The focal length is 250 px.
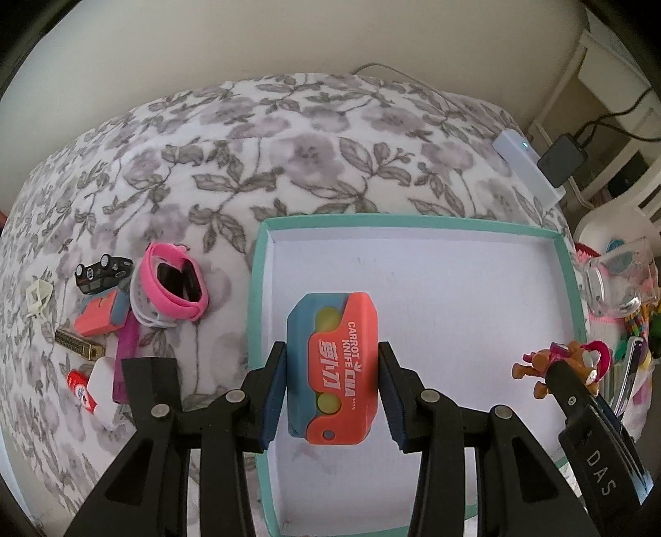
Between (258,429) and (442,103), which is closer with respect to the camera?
(258,429)

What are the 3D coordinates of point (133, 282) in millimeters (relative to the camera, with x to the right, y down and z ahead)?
(-163, -1, 165)

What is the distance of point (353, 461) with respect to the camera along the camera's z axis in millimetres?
146

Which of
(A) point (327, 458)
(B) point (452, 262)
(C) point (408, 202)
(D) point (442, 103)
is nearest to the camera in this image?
(A) point (327, 458)

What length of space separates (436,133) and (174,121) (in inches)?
13.99

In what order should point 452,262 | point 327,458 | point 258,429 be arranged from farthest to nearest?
point 452,262 > point 327,458 > point 258,429

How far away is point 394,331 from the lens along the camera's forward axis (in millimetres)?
175

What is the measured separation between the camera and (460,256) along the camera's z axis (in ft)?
0.64

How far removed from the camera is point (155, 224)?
0.20 m

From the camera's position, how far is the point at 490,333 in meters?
0.18

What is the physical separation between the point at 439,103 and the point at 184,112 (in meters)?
0.37

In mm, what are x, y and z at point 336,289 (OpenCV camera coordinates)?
(5, 4, 184)

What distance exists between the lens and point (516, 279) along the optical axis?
191 mm

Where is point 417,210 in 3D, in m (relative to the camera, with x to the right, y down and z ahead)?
(0.079, -0.066, 0.213)

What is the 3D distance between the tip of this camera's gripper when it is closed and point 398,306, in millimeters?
74

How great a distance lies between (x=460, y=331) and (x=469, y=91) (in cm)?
43.7

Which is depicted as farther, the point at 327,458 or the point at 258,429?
the point at 327,458

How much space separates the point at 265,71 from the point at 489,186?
0.38 metres

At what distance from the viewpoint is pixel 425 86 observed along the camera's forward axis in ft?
0.96

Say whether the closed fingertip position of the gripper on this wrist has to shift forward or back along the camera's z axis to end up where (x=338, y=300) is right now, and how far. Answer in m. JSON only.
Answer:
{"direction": "back", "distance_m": 0.020}

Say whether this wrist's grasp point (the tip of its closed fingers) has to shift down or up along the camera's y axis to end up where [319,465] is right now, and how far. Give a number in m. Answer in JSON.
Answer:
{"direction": "down", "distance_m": 0.092}

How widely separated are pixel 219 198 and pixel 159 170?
110mm

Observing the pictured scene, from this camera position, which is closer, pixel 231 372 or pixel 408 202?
pixel 231 372

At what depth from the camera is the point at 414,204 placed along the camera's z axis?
0.21 meters

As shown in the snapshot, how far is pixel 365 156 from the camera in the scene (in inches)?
9.01

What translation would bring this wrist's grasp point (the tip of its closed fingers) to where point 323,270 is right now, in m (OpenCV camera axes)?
(-0.004, -0.045, 0.058)

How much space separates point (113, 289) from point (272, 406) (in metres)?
0.18
